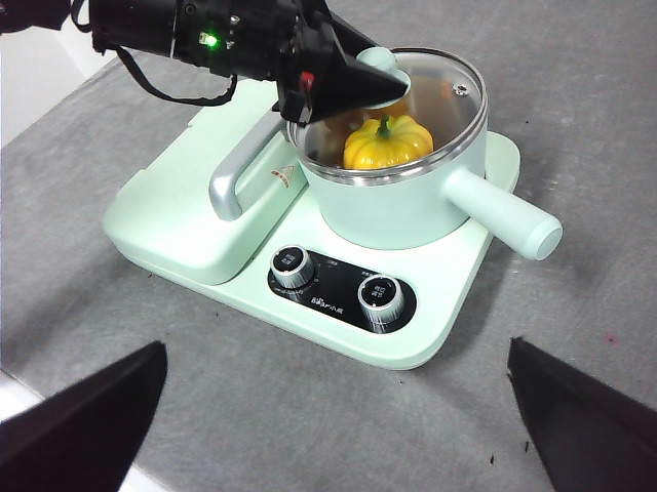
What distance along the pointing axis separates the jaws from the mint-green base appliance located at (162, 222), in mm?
309

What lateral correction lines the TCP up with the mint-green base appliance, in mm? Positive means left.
163

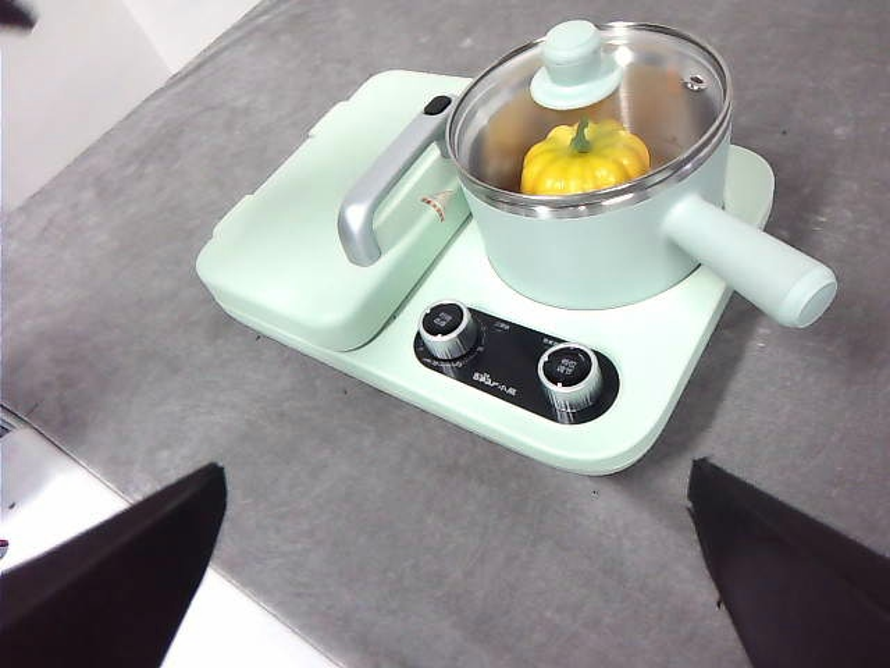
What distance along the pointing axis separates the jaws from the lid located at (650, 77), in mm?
295

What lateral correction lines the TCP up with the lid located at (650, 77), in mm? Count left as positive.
-114

